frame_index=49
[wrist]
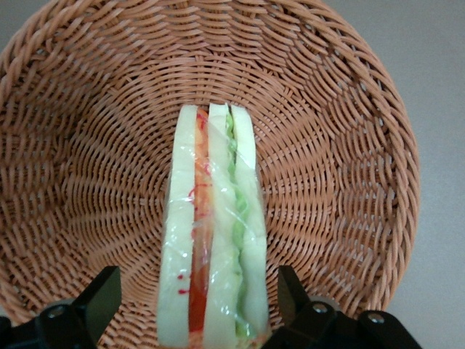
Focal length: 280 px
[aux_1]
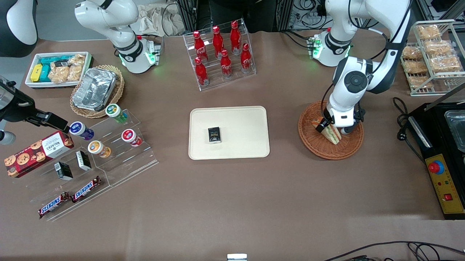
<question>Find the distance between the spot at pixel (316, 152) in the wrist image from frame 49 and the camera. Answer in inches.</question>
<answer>The camera is 8.4in from the spot at pixel (316, 152) in the wrist image from frame 49.</answer>
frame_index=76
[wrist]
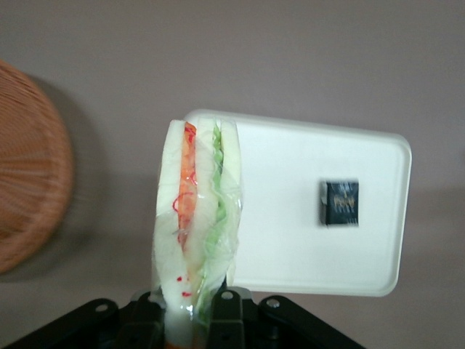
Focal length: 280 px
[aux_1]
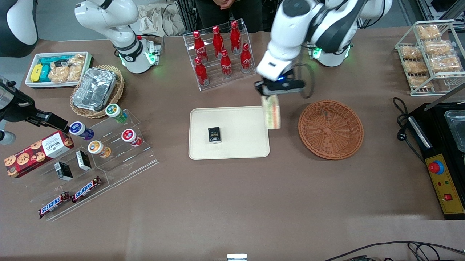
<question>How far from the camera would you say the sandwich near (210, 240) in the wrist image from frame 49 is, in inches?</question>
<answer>That's 5.1in.</answer>
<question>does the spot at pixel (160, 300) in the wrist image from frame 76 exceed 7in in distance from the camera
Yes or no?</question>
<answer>No.</answer>
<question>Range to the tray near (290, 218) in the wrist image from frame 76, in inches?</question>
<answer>About 17.8in.</answer>
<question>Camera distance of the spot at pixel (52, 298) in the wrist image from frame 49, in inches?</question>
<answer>It's 8.2in away.</answer>
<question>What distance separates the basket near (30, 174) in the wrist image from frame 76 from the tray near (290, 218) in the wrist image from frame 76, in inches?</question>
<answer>They're about 15.3in apart.</answer>
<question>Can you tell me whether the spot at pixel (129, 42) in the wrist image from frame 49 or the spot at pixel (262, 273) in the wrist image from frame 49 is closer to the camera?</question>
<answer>The spot at pixel (262, 273) in the wrist image from frame 49, it seems.</answer>
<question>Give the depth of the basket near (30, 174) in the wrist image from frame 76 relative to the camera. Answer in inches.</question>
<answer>That's 15.5in.</answer>
